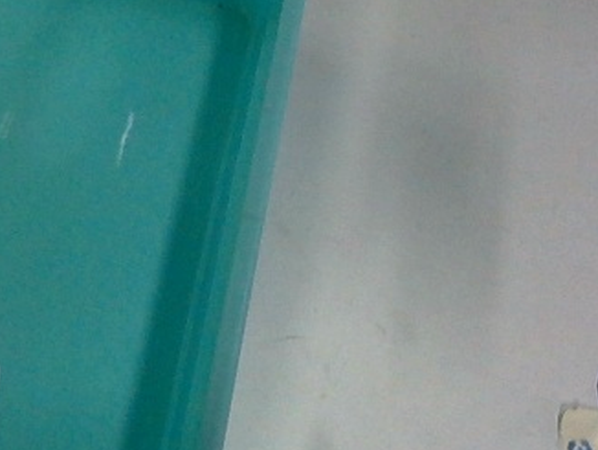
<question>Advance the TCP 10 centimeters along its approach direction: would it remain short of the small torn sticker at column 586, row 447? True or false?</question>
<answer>false</answer>
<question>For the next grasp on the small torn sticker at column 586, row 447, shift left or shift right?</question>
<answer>From what I can see, right.</answer>
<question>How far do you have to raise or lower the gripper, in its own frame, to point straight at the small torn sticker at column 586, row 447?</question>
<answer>It's 10.0 centimeters down in the gripper's frame.</answer>
